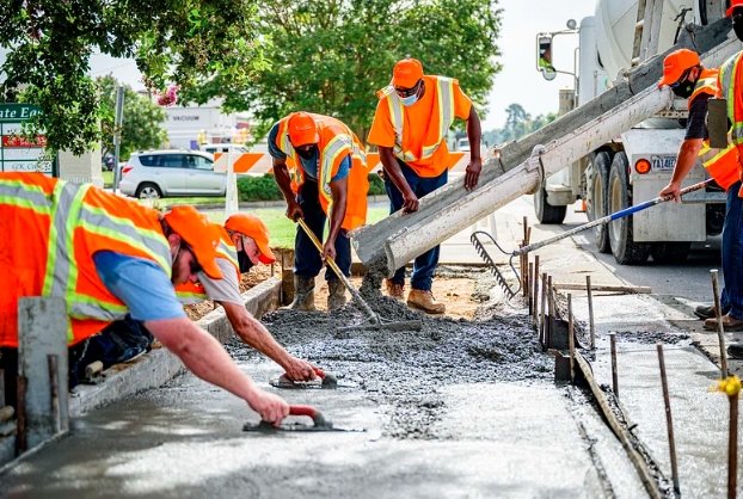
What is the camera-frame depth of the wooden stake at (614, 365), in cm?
519.5
